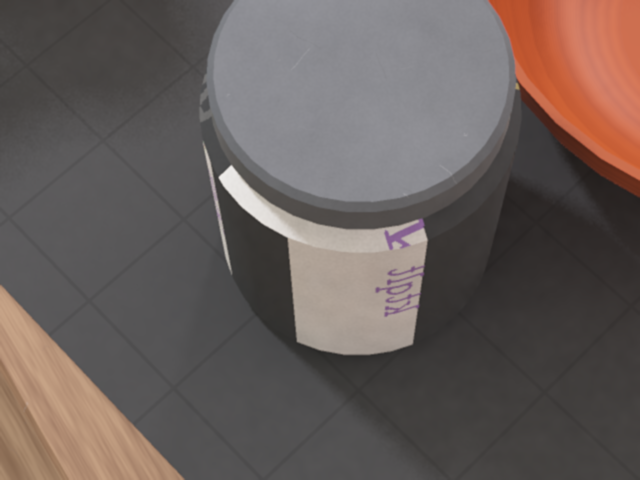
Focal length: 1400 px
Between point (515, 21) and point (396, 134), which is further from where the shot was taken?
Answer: Point (515, 21)
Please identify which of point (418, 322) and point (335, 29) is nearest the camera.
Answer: Point (335, 29)
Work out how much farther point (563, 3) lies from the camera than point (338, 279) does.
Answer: 10.6 cm
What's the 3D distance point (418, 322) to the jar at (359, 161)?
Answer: 8.8 cm
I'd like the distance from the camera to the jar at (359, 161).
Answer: 35.9 cm
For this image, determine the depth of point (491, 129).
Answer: 36.2 cm
